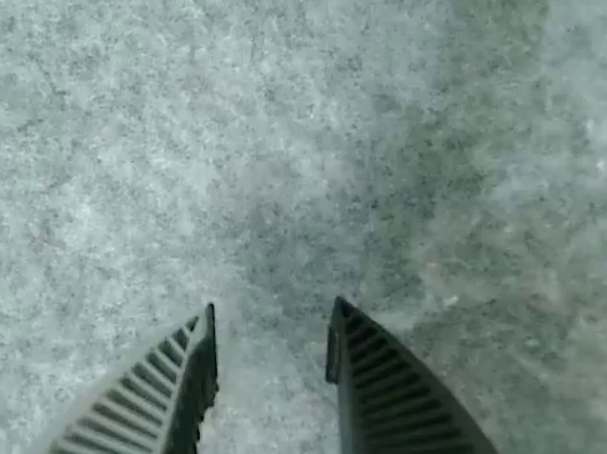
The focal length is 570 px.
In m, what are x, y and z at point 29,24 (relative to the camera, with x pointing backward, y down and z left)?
(-0.140, -0.051, 0.068)

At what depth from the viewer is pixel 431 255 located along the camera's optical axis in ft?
0.456

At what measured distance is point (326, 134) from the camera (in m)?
0.140

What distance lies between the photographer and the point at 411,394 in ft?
0.328

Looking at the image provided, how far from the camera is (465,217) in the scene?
0.457 feet

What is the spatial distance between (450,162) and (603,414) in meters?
0.070

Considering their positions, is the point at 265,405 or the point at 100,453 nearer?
the point at 100,453

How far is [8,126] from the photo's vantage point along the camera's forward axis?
14.0 centimetres

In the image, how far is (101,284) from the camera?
13.8cm

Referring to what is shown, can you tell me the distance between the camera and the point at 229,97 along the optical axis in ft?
0.458

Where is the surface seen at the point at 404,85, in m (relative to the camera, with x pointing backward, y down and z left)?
(-0.140, -0.034, -0.024)

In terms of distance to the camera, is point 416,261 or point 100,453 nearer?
point 100,453

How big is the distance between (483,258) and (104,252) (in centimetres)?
9.2

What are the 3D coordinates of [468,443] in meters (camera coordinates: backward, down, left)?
(-0.089, 0.033, -0.025)

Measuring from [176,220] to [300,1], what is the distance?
6.1 centimetres

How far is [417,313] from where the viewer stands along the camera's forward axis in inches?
5.48

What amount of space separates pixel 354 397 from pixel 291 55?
83 mm

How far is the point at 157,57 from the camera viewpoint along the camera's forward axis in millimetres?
140

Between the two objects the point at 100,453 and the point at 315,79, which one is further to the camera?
the point at 315,79

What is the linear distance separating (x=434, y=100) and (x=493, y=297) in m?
0.049

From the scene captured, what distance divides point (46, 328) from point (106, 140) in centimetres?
4.9
